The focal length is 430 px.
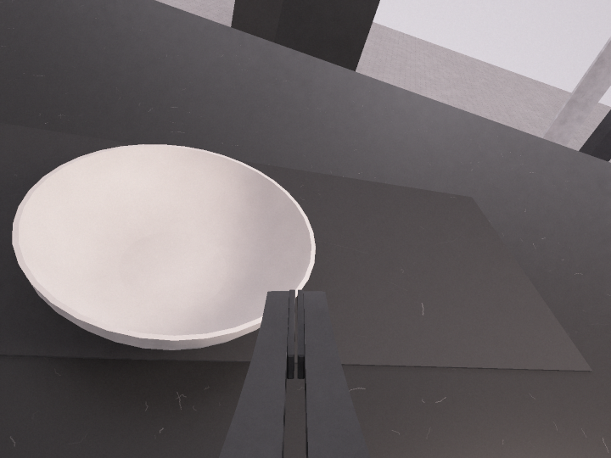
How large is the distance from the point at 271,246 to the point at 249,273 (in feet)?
0.10

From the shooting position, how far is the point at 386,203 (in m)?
0.47

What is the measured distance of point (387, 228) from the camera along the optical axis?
0.44 metres

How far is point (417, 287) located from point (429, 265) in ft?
0.12

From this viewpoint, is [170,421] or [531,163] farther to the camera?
[531,163]

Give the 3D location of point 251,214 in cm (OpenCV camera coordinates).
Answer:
(-4.6, -1.3, 36.4)

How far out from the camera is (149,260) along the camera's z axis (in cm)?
31.8

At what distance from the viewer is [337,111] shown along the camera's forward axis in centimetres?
63.3

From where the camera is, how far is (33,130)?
1.324 feet

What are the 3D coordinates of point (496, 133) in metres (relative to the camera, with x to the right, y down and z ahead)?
(0.334, -0.167, 0.749)

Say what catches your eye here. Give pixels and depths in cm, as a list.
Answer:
- bowl [161,244]: 33.3 cm

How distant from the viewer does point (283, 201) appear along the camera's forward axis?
0.35m

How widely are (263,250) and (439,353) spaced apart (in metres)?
0.16

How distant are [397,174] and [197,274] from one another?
309 mm

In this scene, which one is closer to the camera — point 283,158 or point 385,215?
point 385,215

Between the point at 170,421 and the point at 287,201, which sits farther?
the point at 287,201

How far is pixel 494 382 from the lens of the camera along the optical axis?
327mm

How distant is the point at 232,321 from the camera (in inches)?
11.28
